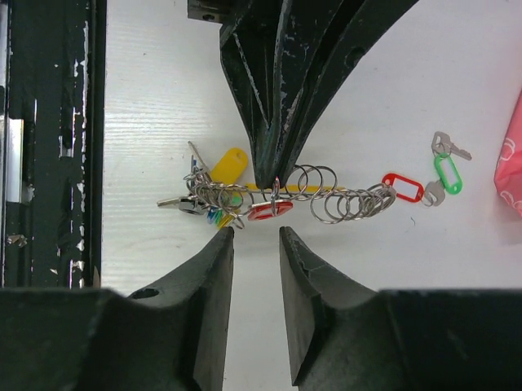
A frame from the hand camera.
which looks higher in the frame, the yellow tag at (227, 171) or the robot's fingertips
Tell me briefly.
In the frame, the yellow tag at (227, 171) appears higher than the robot's fingertips.
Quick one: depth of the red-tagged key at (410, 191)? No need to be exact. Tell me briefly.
Around 33 cm.
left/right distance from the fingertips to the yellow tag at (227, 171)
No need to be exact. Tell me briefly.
3 cm left, roughly.
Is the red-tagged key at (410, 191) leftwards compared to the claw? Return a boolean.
False
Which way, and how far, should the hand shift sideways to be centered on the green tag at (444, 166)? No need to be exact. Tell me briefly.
From here, 20 cm right.
